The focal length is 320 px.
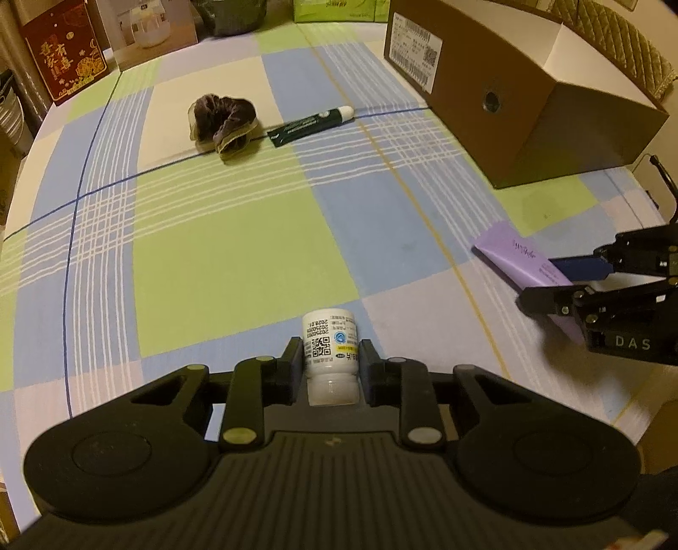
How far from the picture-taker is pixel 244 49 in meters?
0.347

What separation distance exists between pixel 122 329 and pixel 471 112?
1.075ft

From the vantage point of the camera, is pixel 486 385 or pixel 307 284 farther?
pixel 307 284

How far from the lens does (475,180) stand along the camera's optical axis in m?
0.249

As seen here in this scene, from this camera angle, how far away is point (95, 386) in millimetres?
158

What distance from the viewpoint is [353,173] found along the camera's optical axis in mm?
246

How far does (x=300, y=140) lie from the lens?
263mm

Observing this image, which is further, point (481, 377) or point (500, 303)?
point (500, 303)

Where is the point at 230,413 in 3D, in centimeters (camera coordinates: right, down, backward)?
(-2.5, 3.5, -6.8)

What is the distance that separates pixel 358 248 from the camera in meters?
0.213

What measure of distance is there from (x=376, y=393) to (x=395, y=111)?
0.928 ft

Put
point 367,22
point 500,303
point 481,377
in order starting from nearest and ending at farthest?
point 481,377, point 500,303, point 367,22

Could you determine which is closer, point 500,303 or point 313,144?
point 500,303

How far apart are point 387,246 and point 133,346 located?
0.610 feet

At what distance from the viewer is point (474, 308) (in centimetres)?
19.5

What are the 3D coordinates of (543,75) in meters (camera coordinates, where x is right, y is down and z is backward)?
(0.141, -0.131, -0.146)

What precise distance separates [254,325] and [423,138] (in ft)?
0.734

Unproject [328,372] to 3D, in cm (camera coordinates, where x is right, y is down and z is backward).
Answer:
(-0.2, 4.6, -13.7)

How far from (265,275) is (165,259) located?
3.04 inches

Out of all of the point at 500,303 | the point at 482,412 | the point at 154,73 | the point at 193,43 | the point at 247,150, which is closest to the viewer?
the point at 482,412

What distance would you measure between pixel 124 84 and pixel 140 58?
61 millimetres

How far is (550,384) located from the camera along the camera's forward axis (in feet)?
0.556

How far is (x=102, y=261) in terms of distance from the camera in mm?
202
